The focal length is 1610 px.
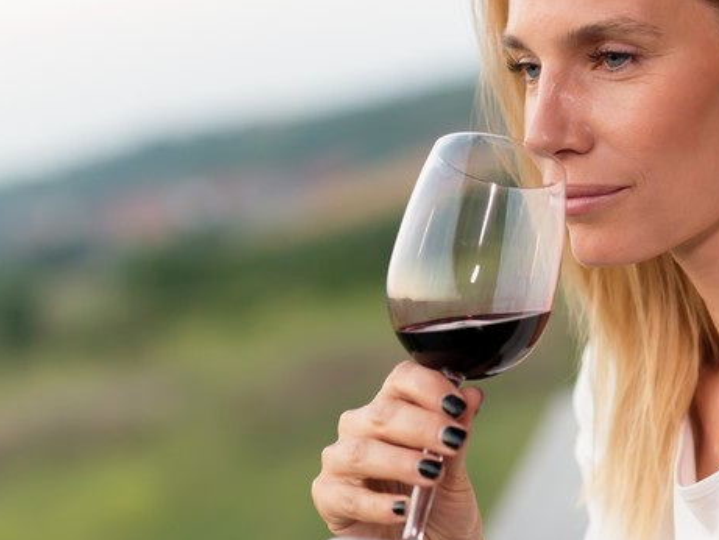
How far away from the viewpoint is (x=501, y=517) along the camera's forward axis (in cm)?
236

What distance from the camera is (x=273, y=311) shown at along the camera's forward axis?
22871 mm

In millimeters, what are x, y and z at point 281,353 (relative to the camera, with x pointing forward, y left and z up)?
(22693, 1103, -1180)

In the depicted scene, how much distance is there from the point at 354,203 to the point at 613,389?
70.1ft

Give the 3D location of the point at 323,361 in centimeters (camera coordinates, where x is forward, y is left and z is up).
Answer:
(2245, 50, -127)

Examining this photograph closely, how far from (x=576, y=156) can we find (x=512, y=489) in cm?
145

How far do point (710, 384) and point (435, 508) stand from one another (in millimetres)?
310

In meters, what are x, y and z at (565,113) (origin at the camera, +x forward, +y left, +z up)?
(1.16, -0.15, 0.11)

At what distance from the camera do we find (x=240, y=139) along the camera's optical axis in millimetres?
24473

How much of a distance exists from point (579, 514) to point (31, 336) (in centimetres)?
2107

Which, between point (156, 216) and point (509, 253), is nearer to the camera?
point (509, 253)

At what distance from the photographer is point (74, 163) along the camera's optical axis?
24.9 metres

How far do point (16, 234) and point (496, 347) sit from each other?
75.4ft

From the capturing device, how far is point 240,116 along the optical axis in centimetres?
2542

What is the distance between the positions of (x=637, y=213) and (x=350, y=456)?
0.28m

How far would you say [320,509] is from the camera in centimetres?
116

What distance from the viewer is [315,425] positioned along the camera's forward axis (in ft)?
72.7

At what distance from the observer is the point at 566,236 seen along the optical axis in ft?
3.96

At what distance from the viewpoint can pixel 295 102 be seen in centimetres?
2525
